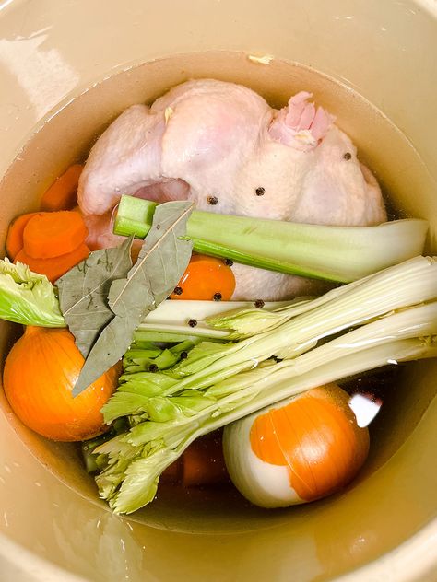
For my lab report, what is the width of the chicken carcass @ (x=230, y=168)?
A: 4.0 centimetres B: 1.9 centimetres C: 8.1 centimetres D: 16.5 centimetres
D: 16.5 centimetres
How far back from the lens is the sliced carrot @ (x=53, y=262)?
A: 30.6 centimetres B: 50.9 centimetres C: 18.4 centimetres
B: 50.9 centimetres
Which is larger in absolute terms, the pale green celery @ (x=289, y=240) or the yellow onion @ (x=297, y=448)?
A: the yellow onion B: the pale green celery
B: the pale green celery
